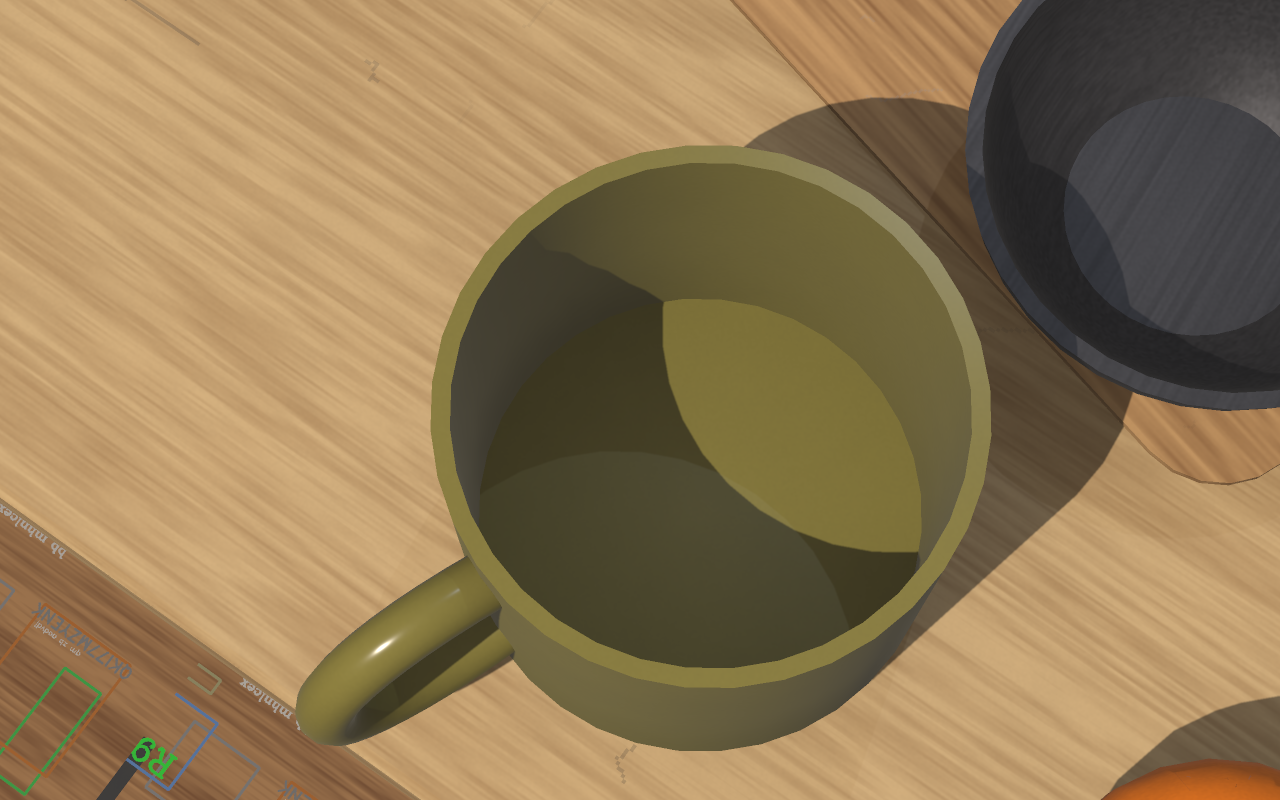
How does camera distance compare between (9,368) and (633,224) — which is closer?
(633,224)

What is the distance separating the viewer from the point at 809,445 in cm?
47.3

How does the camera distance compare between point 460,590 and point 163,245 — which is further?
point 163,245

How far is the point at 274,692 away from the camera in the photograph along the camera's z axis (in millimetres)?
467

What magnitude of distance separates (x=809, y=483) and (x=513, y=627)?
0.080 metres

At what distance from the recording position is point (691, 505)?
0.470m

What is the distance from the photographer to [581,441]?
473mm

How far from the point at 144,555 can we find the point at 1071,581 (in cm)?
16.9

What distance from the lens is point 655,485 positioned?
18.53 inches

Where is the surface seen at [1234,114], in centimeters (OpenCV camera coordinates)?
(11.2, -5.4, 48.7)

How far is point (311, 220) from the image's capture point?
0.488m

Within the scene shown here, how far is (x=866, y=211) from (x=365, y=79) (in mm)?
129

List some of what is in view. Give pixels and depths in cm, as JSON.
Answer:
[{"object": "mug", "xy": [685, 458], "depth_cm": 47.2}]

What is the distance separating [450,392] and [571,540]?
0.076 meters

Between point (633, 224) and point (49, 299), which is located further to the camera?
point (49, 299)

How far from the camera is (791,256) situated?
1.460 ft

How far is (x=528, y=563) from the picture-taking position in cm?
46.7

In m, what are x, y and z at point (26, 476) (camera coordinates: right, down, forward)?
(-0.113, 0.014, 0.475)
